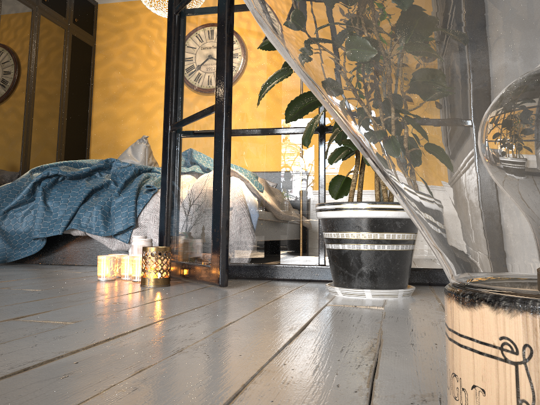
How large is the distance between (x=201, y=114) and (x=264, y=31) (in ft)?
5.73

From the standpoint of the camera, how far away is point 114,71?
5.49 meters

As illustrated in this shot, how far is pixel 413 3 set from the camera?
0.73 feet

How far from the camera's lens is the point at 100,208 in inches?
114

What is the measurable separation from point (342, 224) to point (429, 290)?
0.48 metres

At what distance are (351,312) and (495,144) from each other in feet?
3.85

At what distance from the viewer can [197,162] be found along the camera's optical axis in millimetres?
2099

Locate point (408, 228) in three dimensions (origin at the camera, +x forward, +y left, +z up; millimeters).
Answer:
(1674, -435, -82)

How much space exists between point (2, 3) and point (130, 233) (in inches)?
105

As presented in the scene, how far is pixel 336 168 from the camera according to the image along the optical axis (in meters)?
2.23

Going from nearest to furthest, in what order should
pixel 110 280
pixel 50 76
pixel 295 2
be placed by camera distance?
pixel 295 2 < pixel 110 280 < pixel 50 76

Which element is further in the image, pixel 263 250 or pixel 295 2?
pixel 263 250

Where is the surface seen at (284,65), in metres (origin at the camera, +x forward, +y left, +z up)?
(1.94, -0.05, 0.51)

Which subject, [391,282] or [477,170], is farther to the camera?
[391,282]

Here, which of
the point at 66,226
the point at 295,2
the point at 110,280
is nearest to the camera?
the point at 295,2

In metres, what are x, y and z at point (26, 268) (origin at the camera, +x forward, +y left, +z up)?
(2.76, 1.25, -0.34)

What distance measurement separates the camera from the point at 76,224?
2864 mm

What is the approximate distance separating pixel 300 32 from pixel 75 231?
9.33ft

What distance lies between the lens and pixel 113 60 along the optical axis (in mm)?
5496

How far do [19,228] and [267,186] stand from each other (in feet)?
5.16

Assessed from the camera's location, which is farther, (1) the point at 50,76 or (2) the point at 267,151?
(1) the point at 50,76

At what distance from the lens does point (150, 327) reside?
1107 millimetres

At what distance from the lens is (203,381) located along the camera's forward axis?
717mm
